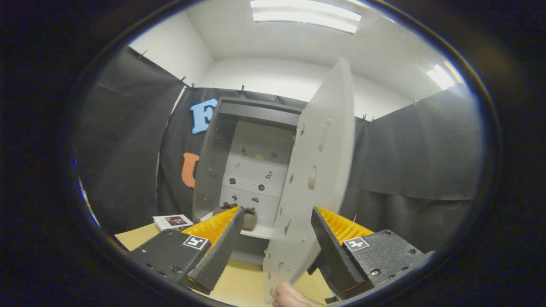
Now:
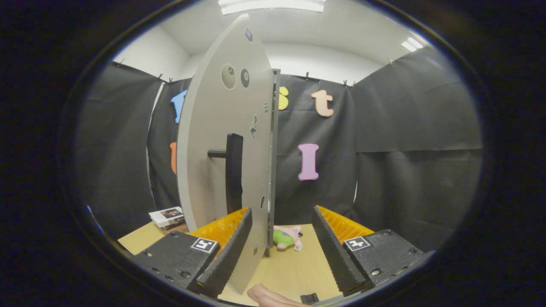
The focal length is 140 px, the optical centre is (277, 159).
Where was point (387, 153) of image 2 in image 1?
[389, 195]
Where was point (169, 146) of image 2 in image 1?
[183, 155]
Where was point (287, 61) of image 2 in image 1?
[310, 84]
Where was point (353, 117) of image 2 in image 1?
[365, 154]
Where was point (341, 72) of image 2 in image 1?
[363, 104]
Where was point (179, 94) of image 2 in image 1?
[200, 103]
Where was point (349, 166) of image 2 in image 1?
[351, 201]
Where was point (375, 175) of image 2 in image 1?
[373, 213]
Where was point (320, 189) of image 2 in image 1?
hidden
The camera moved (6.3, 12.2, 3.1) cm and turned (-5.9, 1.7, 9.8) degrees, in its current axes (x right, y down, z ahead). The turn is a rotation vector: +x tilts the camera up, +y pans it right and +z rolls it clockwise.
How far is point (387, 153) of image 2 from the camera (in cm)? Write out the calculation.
Same point in image 1: (389, 195)
Lens distortion: too large to triangulate
Estimated depth ≈ 70.4 cm
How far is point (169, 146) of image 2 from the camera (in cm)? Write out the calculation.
Same point in image 1: (183, 155)
Lens distortion: too large to triangulate
Estimated depth ≈ 86.8 cm
